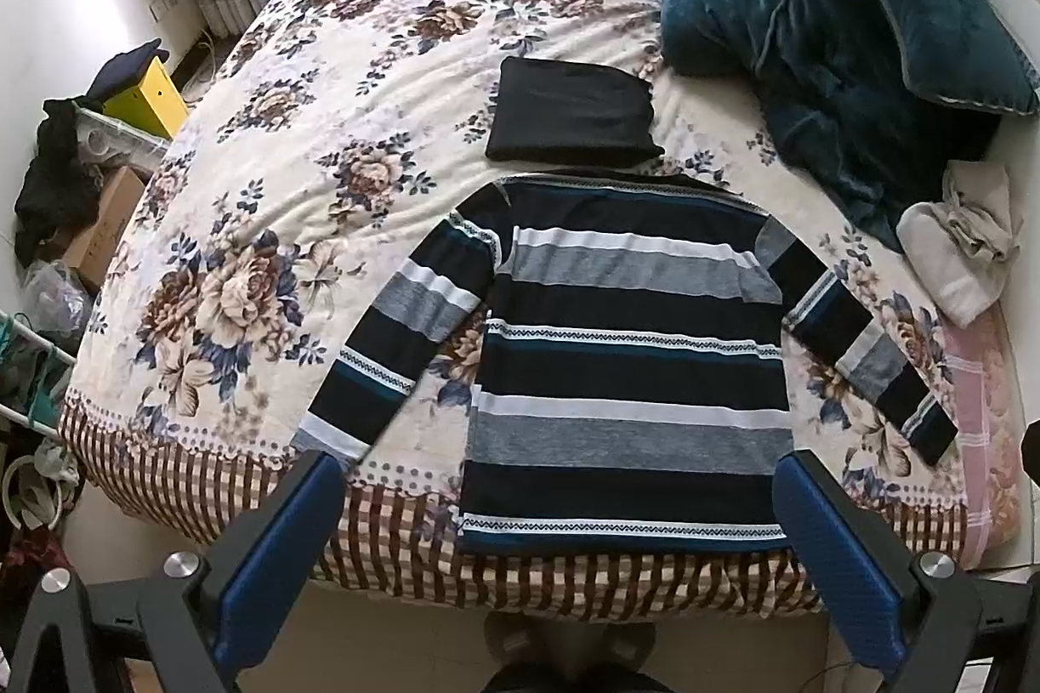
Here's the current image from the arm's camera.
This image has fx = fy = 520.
Query: Estimate the folded black garment near (x=571, y=123)'s real width, not how big it looks in the image. Answer in metres. Number only.
Result: 0.299
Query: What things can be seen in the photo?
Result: A striped long-sleeved top, a folded black cloth item, dark teal bedding, a crumpled whitish cloth, a flowered cover, some cluttered shelves and two blue-padded gripper jaws.
Query: Does the folded black garment near (x=571, y=123) or the striped long-sleeved sweater near (x=625, y=361) sit farther from the camera?
Result: folded black garment
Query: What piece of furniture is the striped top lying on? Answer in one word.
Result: Bed
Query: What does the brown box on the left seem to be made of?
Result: Cardboard
